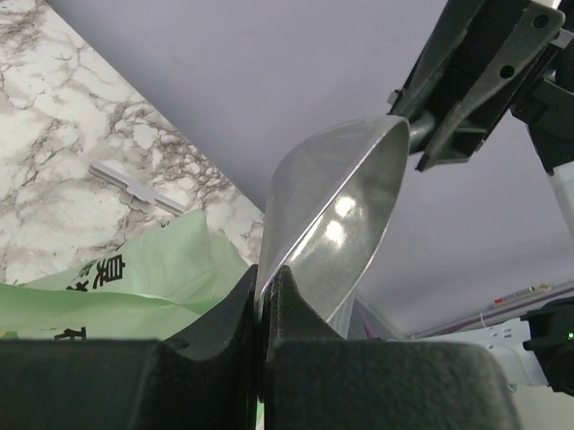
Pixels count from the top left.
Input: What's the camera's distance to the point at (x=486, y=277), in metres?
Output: 0.752 metres
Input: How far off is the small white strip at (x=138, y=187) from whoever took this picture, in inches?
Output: 21.9 inches
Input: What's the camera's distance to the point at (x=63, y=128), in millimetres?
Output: 531 millimetres
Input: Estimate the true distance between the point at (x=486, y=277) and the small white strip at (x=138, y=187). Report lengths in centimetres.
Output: 66.7 centimetres
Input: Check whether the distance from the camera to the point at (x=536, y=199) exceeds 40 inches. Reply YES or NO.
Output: NO
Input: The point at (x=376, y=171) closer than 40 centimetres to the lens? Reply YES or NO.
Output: YES
